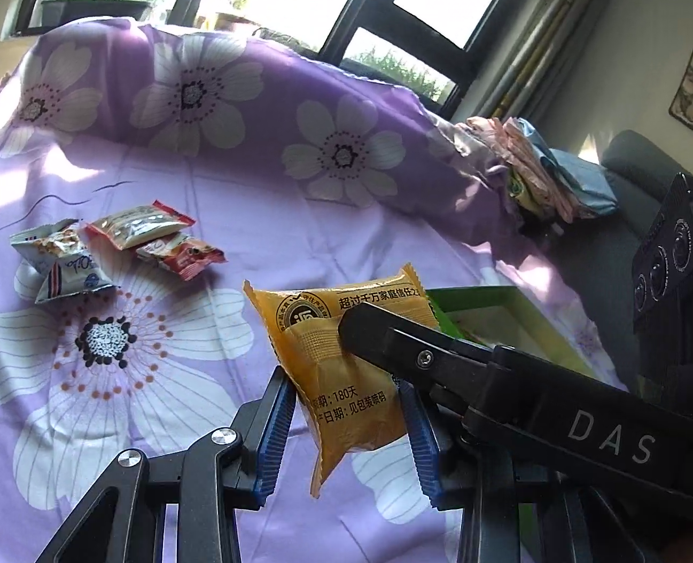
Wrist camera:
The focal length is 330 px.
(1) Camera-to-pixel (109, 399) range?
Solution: I'd say 15.8 centimetres.
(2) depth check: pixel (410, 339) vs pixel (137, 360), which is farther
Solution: Probably pixel (137, 360).
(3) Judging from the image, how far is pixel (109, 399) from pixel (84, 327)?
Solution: 6.2 centimetres
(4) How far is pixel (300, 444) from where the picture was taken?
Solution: Approximately 19.8 centimetres.
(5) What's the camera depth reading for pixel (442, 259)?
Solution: It's roughly 51.5 centimetres from the lens.
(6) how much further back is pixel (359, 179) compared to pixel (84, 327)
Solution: Something like 41.6 centimetres.
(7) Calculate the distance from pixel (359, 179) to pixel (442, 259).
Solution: The distance is about 21.9 centimetres.
